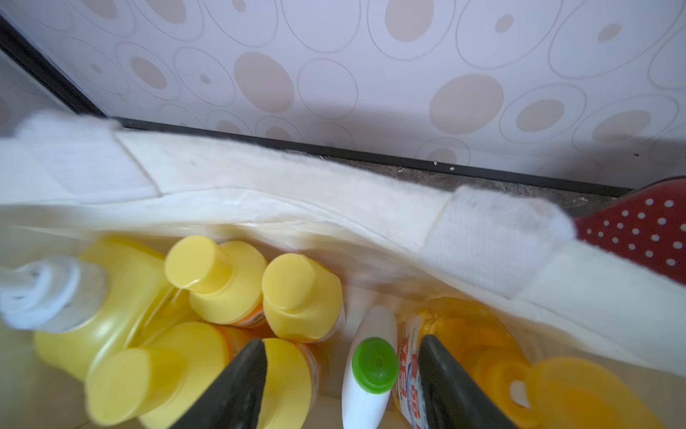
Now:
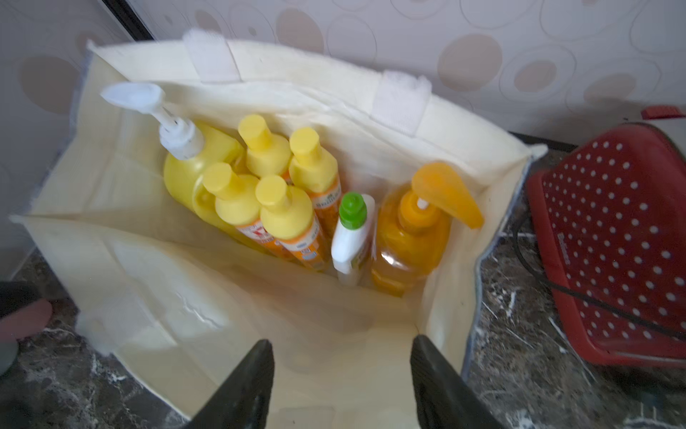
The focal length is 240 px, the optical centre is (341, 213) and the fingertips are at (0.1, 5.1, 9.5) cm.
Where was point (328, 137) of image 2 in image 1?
[325, 248]
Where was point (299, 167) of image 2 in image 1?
[286, 316]
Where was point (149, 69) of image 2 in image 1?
out of view
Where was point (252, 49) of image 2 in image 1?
[172, 148]
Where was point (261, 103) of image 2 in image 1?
[205, 217]
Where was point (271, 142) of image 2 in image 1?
[230, 271]
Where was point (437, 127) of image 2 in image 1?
[572, 291]
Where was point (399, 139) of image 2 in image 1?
[475, 291]
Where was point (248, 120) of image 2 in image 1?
[182, 253]
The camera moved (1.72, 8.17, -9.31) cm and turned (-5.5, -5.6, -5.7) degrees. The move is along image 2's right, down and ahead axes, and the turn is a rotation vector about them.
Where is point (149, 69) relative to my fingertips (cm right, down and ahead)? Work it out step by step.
Match in image 1: out of view, so can't triangulate
Depth by eye ≈ 20.9 cm
Right of the camera ≈ -16.8 cm
Down from the camera ≈ -11.7 cm
Offset = (right, down, depth) − fingertips = (-16.8, -11.7, 20.9) − (0.1, 5.1, 9.5) = (-16.9, -16.8, 11.4) cm
Between the fingers? no
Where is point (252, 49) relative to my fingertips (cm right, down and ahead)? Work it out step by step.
Match in image 1: (172, 148)
Lens distortion: small, but non-square pixels can throw off triangulation
Depth by eye ≈ 19.1 cm
Right of the camera ≈ -7.2 cm
Down from the camera ≈ -12.2 cm
Offset = (right, down, depth) − fingertips = (-7.2, -12.2, 19.1) − (0.1, 5.1, 9.5) = (-7.3, -17.3, 9.6) cm
Between the fingers? no
